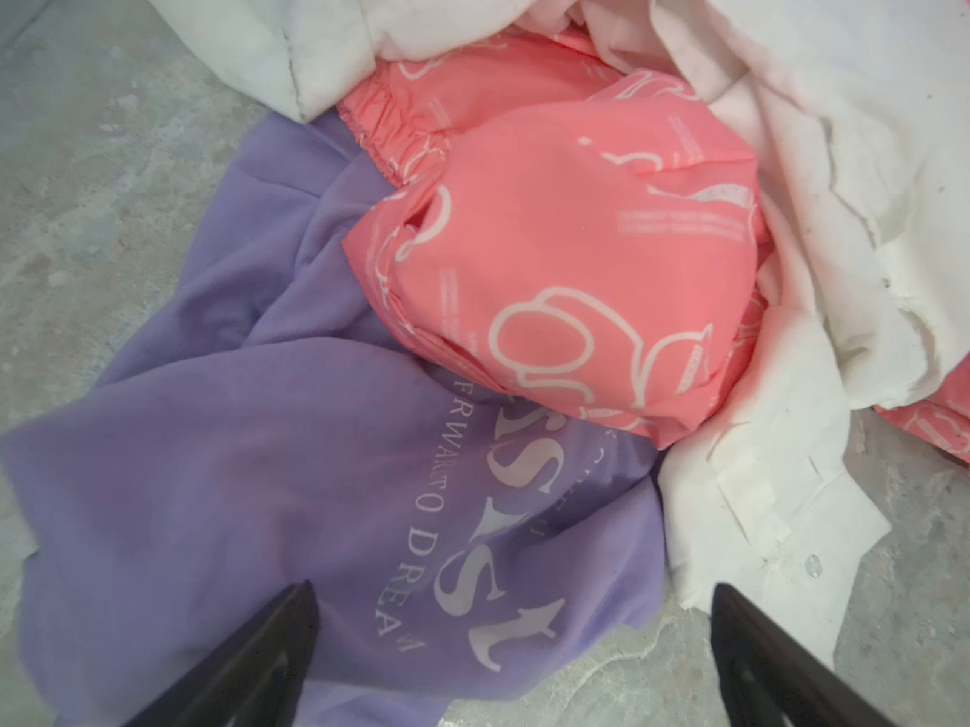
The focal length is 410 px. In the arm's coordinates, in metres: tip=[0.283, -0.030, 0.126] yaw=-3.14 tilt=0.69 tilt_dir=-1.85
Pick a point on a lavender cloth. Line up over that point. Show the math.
Lavender cloth: pixel (452, 571)
Where the gripper would land: (471, 552)
Error right in the image ≈ -0.007 m
Error up in the image ≈ -0.006 m
Image right, in the arm's axes = (cos(yaw), sin(yaw)) = (cos(-3.14), sin(-3.14)) = (-1.000, -0.002)
Image up, in the arm's axes = (-sin(yaw), cos(yaw)) = (0.002, -1.000)
Move = error right · image right + error up · image up = -0.007 · (-1.000, -0.002) + (-0.006) · (0.002, -1.000) = (0.007, 0.006) m
New position = tip + move = (0.283, -0.030) + (0.007, 0.006) = (0.290, -0.024) m
Length of the move = √(0.007² + 0.006²) = 0.009 m
Lined up already (within 0.02 m)? 0.009 < 0.02, so yes
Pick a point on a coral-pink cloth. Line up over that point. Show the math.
Coral-pink cloth: pixel (557, 258)
Where the gripper would land: (471, 552)
Error right in the image ≈ 0.011 m
Error up in the image ≈ 0.077 m
Image right, in the arm's axes = (cos(yaw), sin(yaw)) = (cos(-3.14), sin(-3.14)) = (-1.000, -0.002)
Image up, in the arm's axes = (-sin(yaw), cos(yaw)) = (0.002, -1.000)
Move = error right · image right + error up · image up = 0.011 · (-1.000, -0.002) + 0.077 · (0.002, -1.000) = (-0.011, -0.077) m
New position = tip + move = (0.283, -0.030) + (-0.011, -0.077) = (0.272, -0.107) m
Length of the move = √((-0.011)² + (-0.077)²) = 0.078 m
Lined up already (within 0.02 m)? 0.078 ≥ 0.02, so no
